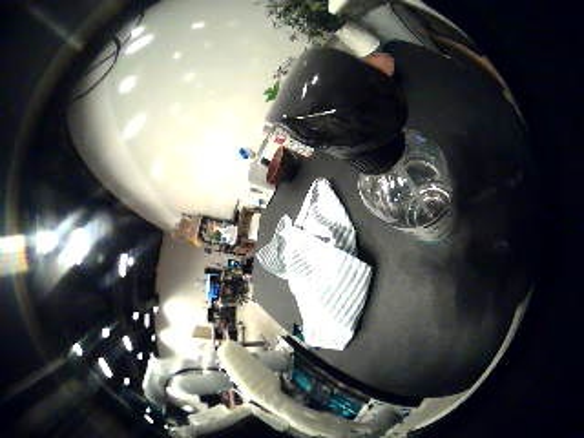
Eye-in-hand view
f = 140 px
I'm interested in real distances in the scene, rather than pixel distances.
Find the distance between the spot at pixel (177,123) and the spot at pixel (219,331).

approx 5.53m

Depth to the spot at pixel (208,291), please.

I'd estimate 3.96m.

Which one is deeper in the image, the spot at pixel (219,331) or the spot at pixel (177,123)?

That's the spot at pixel (219,331).

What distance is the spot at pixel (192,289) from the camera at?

It's 4.20m away.

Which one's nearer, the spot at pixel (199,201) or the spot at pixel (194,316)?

Pretty sure it's the spot at pixel (199,201).

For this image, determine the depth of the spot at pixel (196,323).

The depth is 3.60m.

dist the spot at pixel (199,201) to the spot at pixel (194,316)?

Roughly 5.00m in a straight line.

